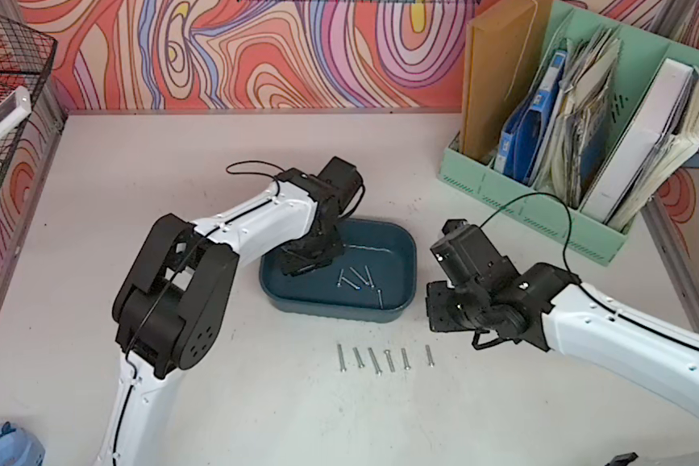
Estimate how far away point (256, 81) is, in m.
1.212
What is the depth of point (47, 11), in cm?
106.7
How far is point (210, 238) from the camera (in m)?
0.582
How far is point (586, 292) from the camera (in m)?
0.581
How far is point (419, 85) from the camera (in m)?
1.221
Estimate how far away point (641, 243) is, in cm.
104.2
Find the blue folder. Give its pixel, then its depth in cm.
(521, 141), 100.2 cm
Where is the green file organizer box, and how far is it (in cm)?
(581, 126), 91.1 cm
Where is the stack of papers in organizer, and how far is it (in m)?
(589, 57), 0.948 m
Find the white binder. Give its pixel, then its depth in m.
(663, 102), 0.873 m
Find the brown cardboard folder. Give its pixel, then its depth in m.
(505, 39), 0.889 m
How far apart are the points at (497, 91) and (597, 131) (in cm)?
17.7
